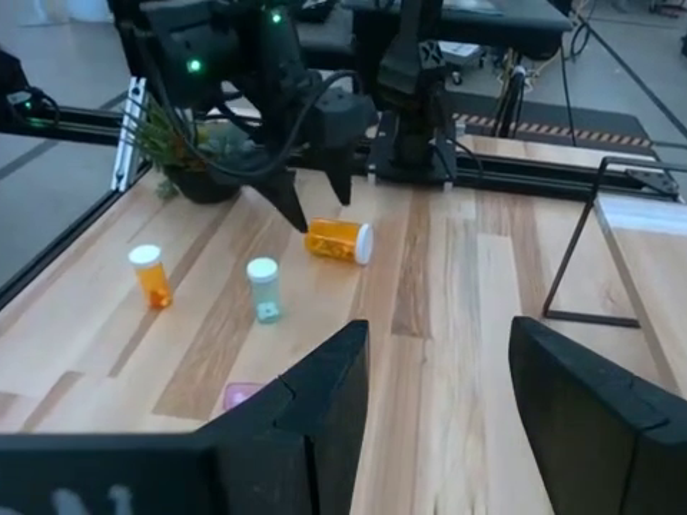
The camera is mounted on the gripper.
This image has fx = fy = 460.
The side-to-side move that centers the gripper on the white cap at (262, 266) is 13.2 centimetres to the left.
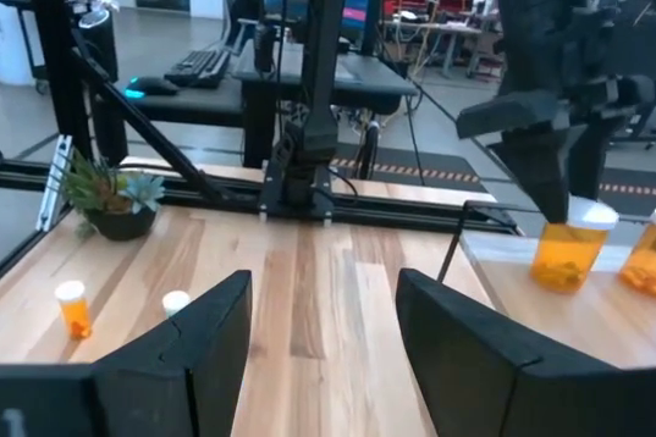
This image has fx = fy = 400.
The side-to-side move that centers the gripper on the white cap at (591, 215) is 22.2 centimetres to the right.
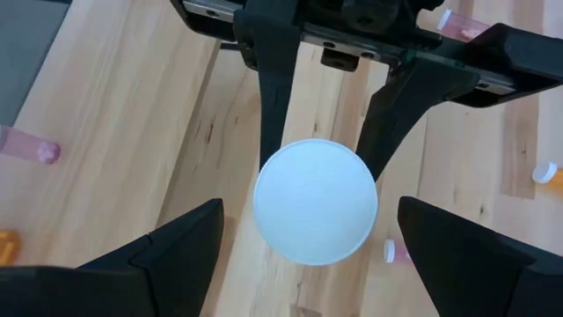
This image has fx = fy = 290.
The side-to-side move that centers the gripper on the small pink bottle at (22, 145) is 24.5 centimetres to the left.
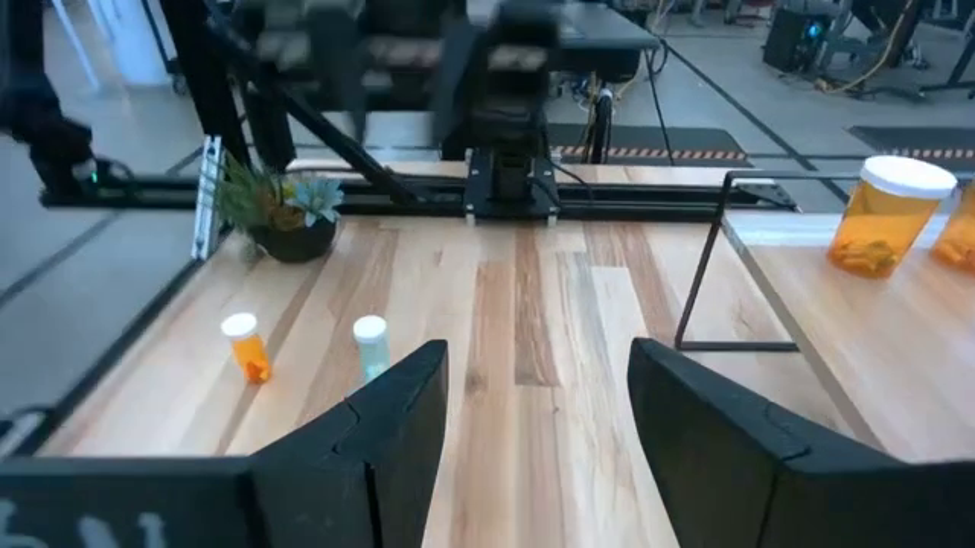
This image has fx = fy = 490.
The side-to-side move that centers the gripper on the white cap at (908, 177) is 23.4 centimetres to the right.
